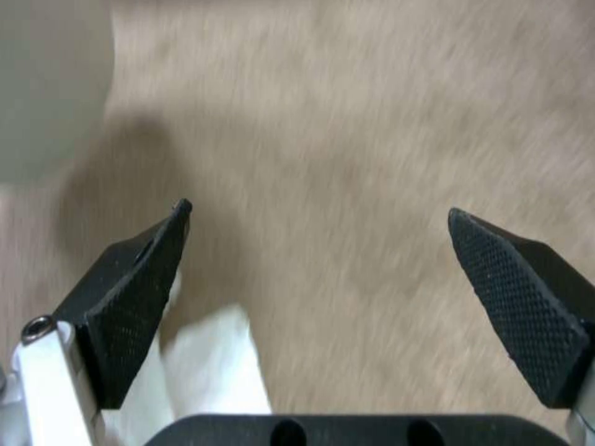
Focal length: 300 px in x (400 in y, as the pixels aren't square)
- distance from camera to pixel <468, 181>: 323mm
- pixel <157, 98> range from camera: 383mm
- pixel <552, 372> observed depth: 75mm
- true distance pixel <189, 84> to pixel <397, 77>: 261mm
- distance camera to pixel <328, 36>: 405mm
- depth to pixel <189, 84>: 391mm
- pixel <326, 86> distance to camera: 367mm
